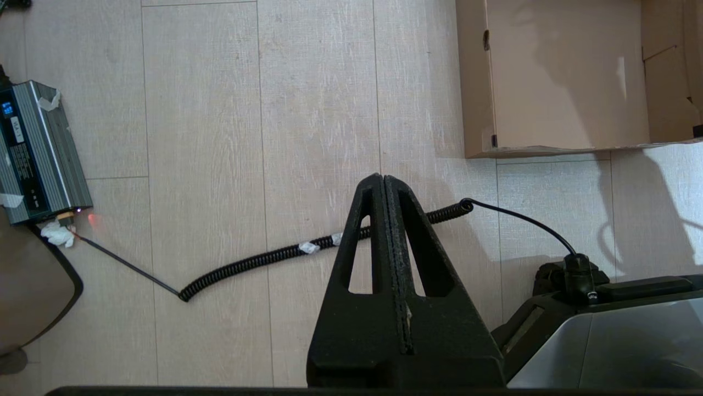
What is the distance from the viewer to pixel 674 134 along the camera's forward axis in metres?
0.596

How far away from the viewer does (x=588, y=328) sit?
39.1cm

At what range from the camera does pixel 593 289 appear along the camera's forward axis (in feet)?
1.353

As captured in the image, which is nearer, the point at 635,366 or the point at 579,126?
the point at 635,366

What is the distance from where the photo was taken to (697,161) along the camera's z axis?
653 mm

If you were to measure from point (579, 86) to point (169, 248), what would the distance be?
80.0cm

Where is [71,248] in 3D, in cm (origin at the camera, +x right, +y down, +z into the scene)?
(-50.8, 8.3, 64.2)

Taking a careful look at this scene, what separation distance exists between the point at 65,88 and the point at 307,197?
0.479 meters

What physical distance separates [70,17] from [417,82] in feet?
2.094

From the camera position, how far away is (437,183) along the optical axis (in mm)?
648

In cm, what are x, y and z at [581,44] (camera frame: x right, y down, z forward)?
(42.4, -29.0, 64.8)

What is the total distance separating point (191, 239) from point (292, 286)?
199 millimetres

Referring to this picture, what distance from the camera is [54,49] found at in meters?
0.640

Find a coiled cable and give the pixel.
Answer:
(307, 250)

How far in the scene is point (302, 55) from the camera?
650mm

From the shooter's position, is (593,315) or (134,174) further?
(134,174)

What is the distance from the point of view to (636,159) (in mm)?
651
